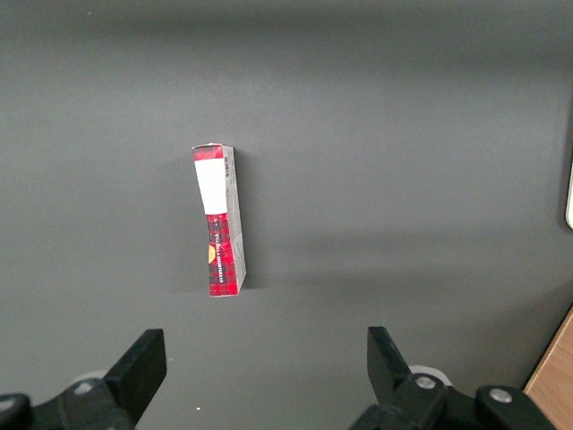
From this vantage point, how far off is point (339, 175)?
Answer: around 525 millimeters
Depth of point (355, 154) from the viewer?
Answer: around 519 millimeters
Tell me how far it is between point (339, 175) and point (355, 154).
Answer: around 39 millimeters
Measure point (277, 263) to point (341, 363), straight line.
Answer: around 208 millimeters
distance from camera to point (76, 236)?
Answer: around 538 millimeters
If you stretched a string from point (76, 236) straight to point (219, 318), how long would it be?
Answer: around 259 millimeters
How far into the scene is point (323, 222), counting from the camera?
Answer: around 539 millimeters
